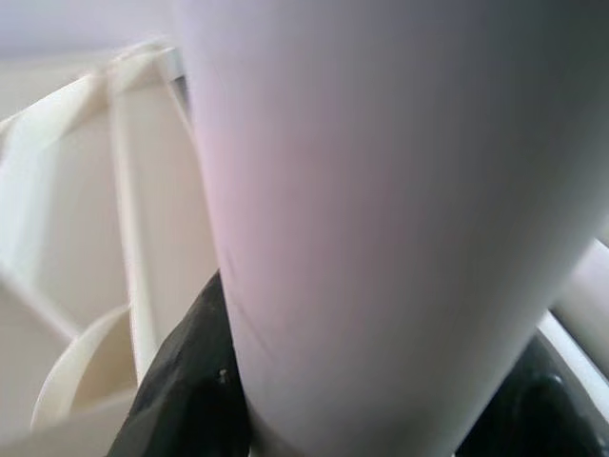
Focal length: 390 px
I need the depth offset of the surface at [32, 176] relative to the surface at [566, 39], please. Answer: 22.3 centimeters
The surface at [490, 329] is less than 3 centimeters from camera, true? Answer: No
Estimate the camera's range to the surface at [540, 35]. Answer: 3.8 centimeters
Say how far the surface at [566, 39] is from the surface at [540, 35]. Answer: 0.3 centimeters
What is the distance between the camera and the surface at [401, 32]? Answer: 4.1 centimeters
